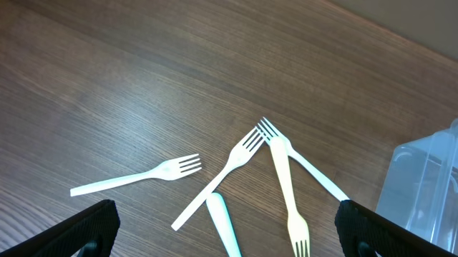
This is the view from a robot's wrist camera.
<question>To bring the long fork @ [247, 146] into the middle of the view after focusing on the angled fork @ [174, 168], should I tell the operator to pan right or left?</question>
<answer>right</answer>
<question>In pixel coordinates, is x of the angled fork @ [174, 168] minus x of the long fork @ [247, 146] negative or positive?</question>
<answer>negative</answer>
